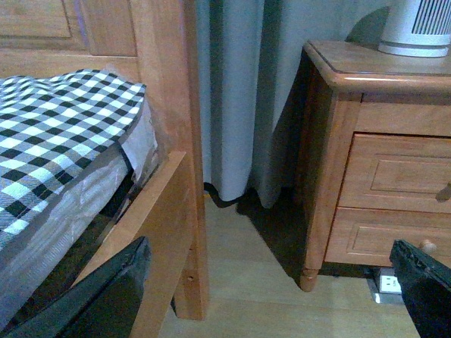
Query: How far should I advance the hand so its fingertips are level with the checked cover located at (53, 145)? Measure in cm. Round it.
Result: roughly 14cm
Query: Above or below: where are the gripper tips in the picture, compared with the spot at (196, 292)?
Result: above
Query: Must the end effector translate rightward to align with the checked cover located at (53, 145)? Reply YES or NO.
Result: NO
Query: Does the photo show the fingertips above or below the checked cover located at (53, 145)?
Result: below
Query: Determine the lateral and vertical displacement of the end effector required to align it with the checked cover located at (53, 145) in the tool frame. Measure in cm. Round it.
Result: 16cm to the left, 2cm down
